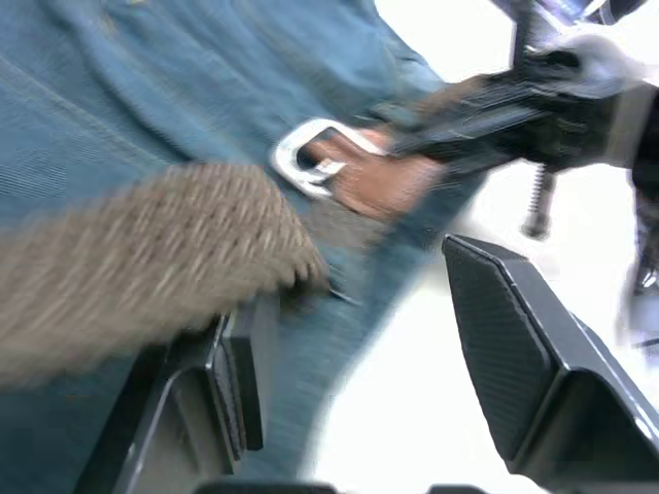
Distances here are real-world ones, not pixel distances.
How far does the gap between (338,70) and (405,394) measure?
21.4 cm

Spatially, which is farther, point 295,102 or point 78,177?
point 295,102

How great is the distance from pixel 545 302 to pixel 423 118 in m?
0.14

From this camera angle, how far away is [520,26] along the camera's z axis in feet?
0.59

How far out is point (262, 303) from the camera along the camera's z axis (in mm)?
68

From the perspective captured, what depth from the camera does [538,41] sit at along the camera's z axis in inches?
7.14

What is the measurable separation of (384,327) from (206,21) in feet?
0.63

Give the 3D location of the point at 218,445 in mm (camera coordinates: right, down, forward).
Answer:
(-18, 33, 66)

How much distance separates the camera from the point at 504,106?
17.7 centimetres

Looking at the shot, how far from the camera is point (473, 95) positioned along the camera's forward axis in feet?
0.61

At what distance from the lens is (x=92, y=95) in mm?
158

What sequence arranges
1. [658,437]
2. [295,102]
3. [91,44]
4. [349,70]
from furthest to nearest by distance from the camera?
[349,70], [295,102], [91,44], [658,437]

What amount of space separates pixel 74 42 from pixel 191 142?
0.208 ft

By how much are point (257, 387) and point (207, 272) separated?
2.1 cm

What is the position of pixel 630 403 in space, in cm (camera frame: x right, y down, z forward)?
(3.9, 2.1, 5.2)

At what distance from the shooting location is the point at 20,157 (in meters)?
0.13

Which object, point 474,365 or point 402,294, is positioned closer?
point 474,365

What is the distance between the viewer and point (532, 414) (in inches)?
2.41

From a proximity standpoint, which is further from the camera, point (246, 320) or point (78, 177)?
point (78, 177)

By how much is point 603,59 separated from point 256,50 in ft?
0.58

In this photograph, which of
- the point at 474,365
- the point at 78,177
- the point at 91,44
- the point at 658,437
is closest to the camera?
the point at 658,437

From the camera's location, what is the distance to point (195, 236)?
0.07 m

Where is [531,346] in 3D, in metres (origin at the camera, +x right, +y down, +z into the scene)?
(0.031, 0.015, 0.061)
